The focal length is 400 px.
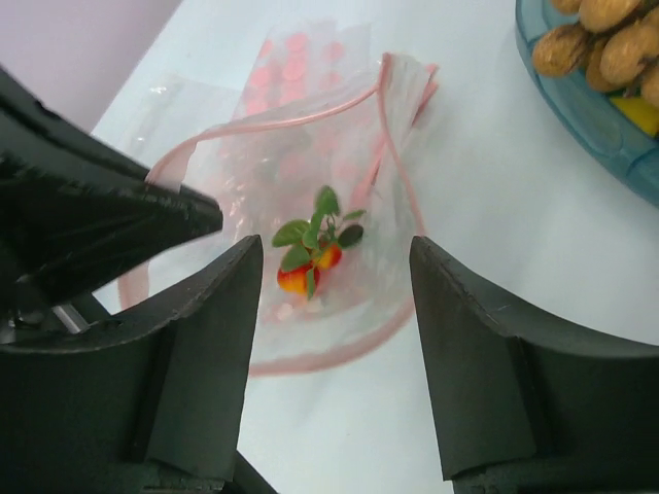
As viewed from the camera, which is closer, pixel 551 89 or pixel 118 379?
pixel 118 379

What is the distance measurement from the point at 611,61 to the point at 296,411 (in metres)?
0.309

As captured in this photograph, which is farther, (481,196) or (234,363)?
(481,196)

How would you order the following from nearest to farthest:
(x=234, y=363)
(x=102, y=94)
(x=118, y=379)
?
(x=118, y=379)
(x=234, y=363)
(x=102, y=94)

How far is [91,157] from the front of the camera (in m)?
0.147

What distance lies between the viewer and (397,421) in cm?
28.9

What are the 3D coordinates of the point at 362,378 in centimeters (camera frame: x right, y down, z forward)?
(2.2, 11.7, 31.4)

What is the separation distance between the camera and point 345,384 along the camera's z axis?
317mm

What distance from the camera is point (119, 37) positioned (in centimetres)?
62.4

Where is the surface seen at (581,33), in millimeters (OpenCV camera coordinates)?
(140, -111, 230)

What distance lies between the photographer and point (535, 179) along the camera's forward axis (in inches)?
12.59

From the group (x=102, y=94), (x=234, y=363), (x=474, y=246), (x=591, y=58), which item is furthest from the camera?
(x=102, y=94)

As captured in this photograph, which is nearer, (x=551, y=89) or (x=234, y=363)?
(x=234, y=363)

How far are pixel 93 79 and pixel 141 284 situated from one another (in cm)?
57.0

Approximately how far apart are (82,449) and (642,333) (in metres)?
0.299

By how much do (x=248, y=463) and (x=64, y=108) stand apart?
569mm

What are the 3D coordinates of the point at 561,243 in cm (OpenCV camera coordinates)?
(16.5, 1.0, 29.2)

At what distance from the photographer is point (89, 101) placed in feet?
2.025

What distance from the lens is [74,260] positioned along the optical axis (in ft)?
0.474

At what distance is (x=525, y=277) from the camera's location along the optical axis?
29.4cm

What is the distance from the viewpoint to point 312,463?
297mm

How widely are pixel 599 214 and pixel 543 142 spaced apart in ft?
0.257

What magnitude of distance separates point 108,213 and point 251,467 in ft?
0.834
